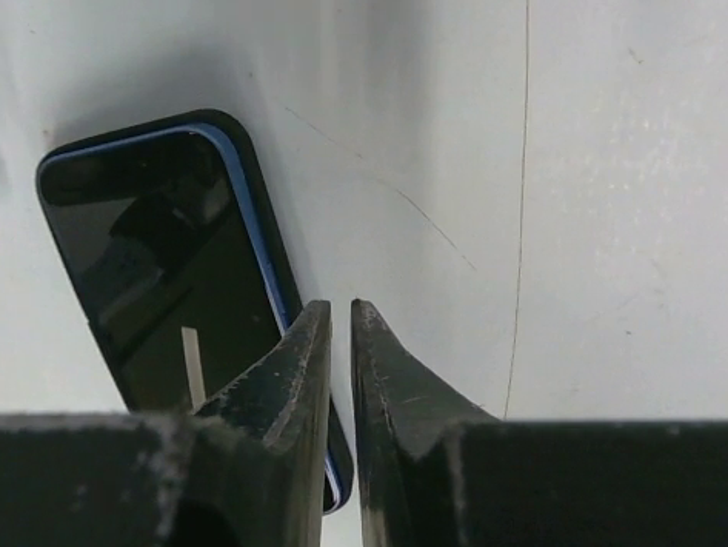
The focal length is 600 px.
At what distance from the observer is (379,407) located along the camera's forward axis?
0.08m

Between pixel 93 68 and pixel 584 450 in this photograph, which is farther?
pixel 93 68

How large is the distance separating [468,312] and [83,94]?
0.15 m

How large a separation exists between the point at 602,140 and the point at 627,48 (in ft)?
0.08

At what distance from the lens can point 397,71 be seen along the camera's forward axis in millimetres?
173

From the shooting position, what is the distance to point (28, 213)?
8.38 inches

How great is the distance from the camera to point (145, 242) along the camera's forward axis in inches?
7.54

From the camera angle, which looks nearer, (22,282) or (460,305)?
(460,305)

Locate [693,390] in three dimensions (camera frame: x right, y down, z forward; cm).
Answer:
(10.5, 3.7, 19.6)

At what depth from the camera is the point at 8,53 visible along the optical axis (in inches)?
7.49

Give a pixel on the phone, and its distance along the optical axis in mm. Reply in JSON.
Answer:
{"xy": [160, 258], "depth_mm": 193}

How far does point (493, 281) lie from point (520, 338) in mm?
22

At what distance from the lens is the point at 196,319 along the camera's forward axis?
0.20 m

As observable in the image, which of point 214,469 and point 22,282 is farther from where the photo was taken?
point 22,282

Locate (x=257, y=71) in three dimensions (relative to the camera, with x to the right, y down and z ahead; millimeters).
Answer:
(-33, -62, 179)

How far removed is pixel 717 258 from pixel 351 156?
113 mm

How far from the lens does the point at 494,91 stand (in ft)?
0.56

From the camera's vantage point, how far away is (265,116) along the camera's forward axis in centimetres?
18.5
